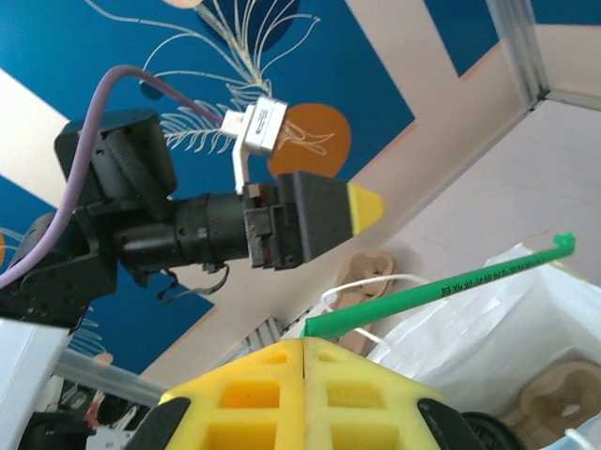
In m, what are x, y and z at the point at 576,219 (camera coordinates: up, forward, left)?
(0.008, 0.536, -0.407)

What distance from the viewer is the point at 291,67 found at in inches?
22.59

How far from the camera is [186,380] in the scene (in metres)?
0.823

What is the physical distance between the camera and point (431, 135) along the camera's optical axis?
2.383ft

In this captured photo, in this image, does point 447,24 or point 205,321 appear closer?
point 447,24

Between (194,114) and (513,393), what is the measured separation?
563mm

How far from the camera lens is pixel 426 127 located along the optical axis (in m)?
0.715

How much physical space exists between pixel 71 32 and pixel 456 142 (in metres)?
0.686

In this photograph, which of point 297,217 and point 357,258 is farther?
point 357,258

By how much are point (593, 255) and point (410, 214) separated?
32.3 centimetres

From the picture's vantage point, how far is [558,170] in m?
0.599

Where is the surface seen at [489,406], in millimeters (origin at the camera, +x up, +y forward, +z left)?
(-209, 421, -220)

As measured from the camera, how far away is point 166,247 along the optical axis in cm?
27.8

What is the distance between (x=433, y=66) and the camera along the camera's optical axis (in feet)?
2.153

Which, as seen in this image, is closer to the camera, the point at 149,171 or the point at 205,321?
the point at 149,171

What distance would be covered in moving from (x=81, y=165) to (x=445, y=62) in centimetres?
64.8

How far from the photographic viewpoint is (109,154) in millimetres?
242

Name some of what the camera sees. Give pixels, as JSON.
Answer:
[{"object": "green wrapped straw", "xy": [437, 289]}]
